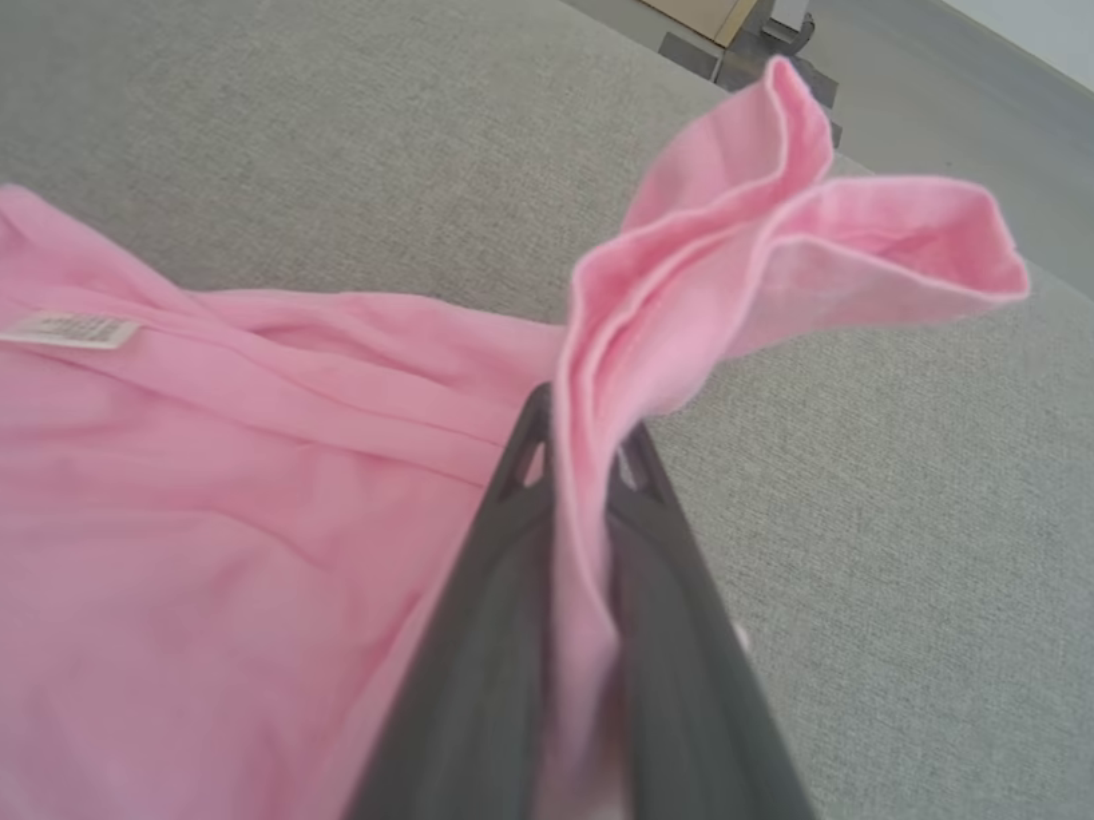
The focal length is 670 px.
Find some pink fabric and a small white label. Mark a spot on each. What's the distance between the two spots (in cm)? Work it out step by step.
Pink fabric: pixel (75, 561), depth ~ 15.8 cm
Small white label: pixel (75, 331), depth ~ 17.2 cm
Offset in the image plane ~ 5.7 cm
Depth offset = 17.2 - 15.8 = 1.4 cm
Distance = sqrt(offset in the image plane**2 + depth offset**2) = sqrt(5.7**2 + 1.4**2) = 5.9 cm
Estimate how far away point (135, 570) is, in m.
0.161
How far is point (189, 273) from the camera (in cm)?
21.6
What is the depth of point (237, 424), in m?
0.181
